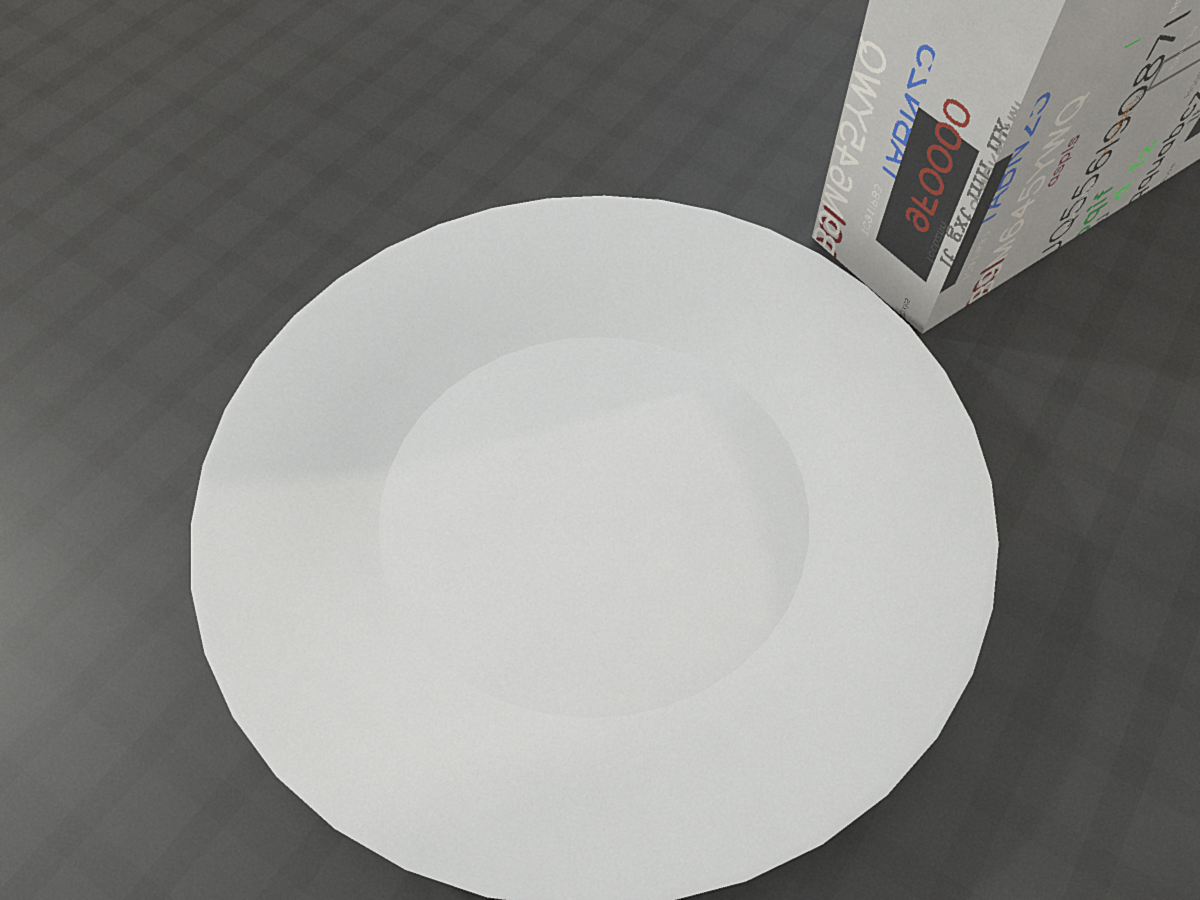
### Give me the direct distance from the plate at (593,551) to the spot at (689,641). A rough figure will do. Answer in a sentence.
The distance separating the plate at (593,551) and the spot at (689,641) is roughly 4 centimetres.

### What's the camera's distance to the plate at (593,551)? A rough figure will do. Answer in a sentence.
The plate at (593,551) sits 29 centimetres from the camera.

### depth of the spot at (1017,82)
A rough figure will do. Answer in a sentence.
The distance from the camera to the spot at (1017,82) comes out to 25 centimetres.

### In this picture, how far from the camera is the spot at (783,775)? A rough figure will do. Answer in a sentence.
Measured from the camera, the spot at (783,775) is 24 centimetres away.

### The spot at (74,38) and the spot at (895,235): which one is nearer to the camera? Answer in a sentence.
Depth-wise, of the spot at (74,38) and the spot at (895,235), the nearer is the spot at (895,235).

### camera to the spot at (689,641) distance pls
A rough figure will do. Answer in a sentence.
From where the picture was taken, the spot at (689,641) is about 27 centimetres away.

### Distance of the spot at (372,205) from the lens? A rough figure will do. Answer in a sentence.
Seen from the camera, the spot at (372,205) lies at a depth of 38 centimetres.

